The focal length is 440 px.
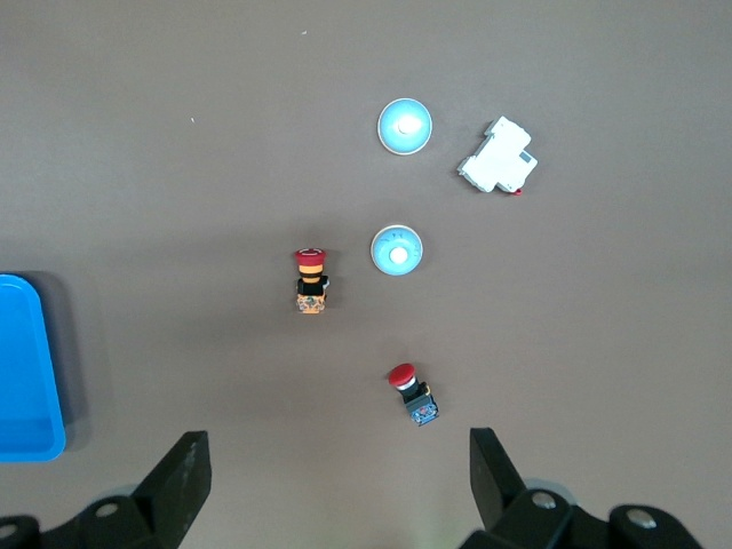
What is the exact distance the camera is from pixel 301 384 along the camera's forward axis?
23.87 inches

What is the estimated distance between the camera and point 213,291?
1.896ft

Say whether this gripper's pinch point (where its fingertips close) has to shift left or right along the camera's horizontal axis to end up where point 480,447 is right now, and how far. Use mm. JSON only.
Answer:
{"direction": "right", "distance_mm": 45}

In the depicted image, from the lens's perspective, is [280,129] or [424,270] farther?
[424,270]

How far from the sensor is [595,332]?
0.59 meters

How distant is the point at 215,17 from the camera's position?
505 mm

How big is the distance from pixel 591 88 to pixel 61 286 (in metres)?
0.71

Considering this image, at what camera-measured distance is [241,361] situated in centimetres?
60.0

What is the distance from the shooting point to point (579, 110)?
1.718 feet

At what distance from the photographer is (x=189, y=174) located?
1.788 ft

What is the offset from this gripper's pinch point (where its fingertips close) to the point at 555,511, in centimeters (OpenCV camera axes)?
(5.3, -0.6, -6.4)

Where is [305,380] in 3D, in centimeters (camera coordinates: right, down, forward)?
(-8.5, 14.2, 60.5)

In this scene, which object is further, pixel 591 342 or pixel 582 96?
pixel 591 342

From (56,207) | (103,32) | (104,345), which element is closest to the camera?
(103,32)

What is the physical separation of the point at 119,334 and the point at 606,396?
67.0 cm

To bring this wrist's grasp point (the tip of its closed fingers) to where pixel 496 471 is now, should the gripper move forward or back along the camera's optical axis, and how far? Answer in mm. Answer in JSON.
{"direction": "back", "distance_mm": 44}

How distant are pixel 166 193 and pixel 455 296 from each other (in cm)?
38.9

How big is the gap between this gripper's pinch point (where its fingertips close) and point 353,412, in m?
0.47

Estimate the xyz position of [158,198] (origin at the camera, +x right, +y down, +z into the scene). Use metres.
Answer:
(-0.263, -0.098, 0.552)

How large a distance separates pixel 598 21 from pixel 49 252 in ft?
2.39

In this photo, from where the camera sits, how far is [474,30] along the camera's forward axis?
19.92 inches

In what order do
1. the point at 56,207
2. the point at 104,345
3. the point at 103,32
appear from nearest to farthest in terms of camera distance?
the point at 103,32 → the point at 56,207 → the point at 104,345

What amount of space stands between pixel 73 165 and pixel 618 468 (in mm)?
840

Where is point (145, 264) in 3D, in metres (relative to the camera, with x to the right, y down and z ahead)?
(-0.289, -0.015, 0.571)

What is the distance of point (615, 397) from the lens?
23.86 inches

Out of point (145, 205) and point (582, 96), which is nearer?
point (582, 96)

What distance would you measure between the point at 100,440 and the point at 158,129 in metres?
0.45
